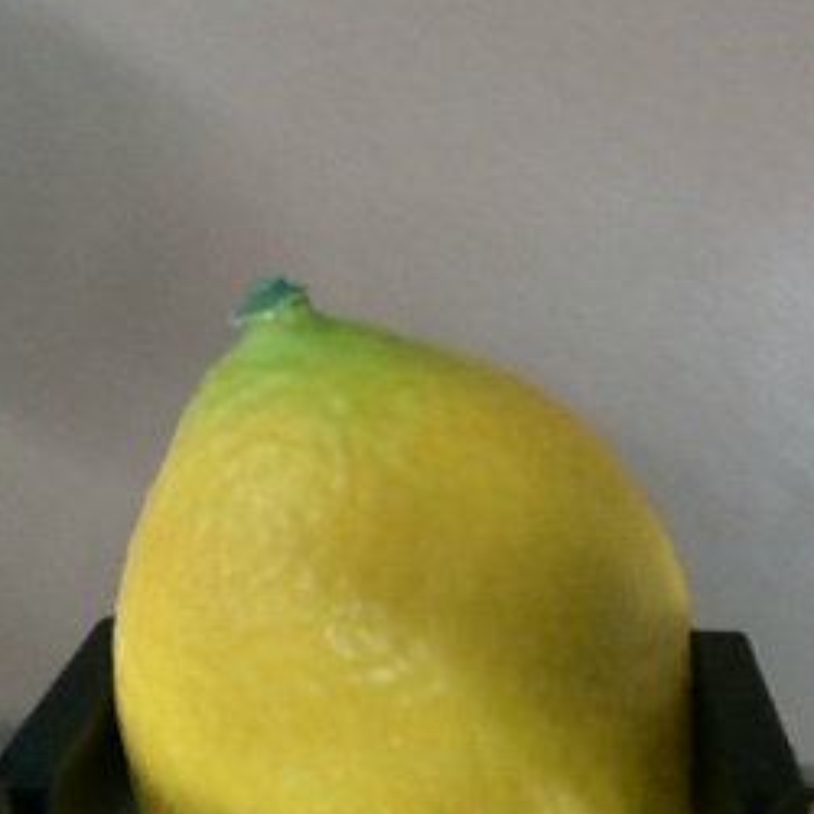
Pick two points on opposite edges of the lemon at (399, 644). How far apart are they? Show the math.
Actual size: about 6.4 cm
Edges: (115, 644), (685, 644)
Size in pixels = 685 - 115 = 570 px
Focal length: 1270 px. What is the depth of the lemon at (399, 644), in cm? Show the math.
Distance from the camera = focal length * actual size / size in pixels = 1270 * 6.4 / 570 = 14.3 cm
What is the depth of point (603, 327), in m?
0.284
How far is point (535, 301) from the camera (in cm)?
28.1
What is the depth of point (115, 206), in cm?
26.2
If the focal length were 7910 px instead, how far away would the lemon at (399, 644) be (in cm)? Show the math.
Distance from the camera = focal length * actual size / size in pixels = 7910 * 6.4 / 570 = 88.8 cm
